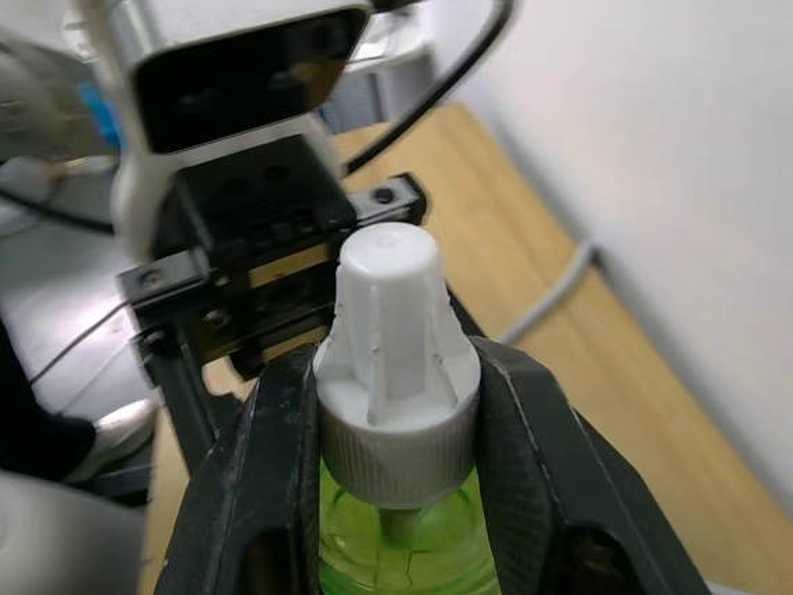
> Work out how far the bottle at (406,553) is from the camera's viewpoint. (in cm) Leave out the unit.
9.8
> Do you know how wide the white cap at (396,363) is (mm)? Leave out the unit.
25
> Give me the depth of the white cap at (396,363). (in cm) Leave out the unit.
7.6
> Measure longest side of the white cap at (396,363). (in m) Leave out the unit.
0.043
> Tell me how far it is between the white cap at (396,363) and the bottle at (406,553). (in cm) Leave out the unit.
4.3
